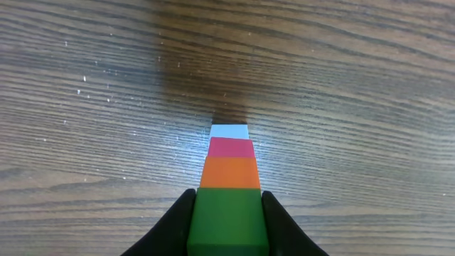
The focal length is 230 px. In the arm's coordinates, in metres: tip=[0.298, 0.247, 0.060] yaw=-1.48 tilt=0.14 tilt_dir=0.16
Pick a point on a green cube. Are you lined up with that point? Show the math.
Green cube: pixel (227, 222)
Going straight down, the gripper lands at: (229, 135)
Offset right in the picture ≈ 0.001 m
Offset up in the picture ≈ 0.006 m (as if seen from straight overhead; perspective puts the point's pixel below the landing spot)
Picture right, in the arm's axes = (cos(yaw), sin(yaw)) = (cos(-1.48), sin(-1.48)) = (0.091, -0.996)
Picture up, in the arm's axes = (-sin(yaw), cos(yaw)) = (0.996, 0.091)
Move = offset right × picture right + offset up × picture up = 0.001 × (0.091, -0.996) + 0.006 × (0.996, 0.091) = (0.006, 0.000) m
Goal = tip + move = (0.298, 0.247) + (0.006, 0.000) = (0.304, 0.247) m
Length of the move = √(0.006² + 0.000²) = 0.006 m
Lined up (within 0.02 m)? 0.006 < 0.02, so yes
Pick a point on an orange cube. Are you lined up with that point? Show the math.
Orange cube: pixel (229, 172)
Going straight down, the gripper lands at: (229, 135)
Offset right in the picture ≈ 0.001 m
Offset up in the picture ≈ 0.009 m (as if seen from straight overhead; perspective puts the point's pixel below the landing spot)
Picture right, in the arm's axes = (cos(yaw), sin(yaw)) = (cos(-1.48), sin(-1.48)) = (0.091, -0.996)
Picture up, in the arm's axes = (-sin(yaw), cos(yaw)) = (0.996, 0.091)
Move = offset right × picture right + offset up × picture up = 0.001 × (0.091, -0.996) + 0.009 × (0.996, 0.091) = (0.009, 0.000) m
Goal = tip + move = (0.298, 0.247) + (0.009, 0.000) = (0.307, 0.247) m
Length of the move = √(0.009² + 0.000²) = 0.009 m
Lined up (within 0.02 m)? 0.009 < 0.02, so yes
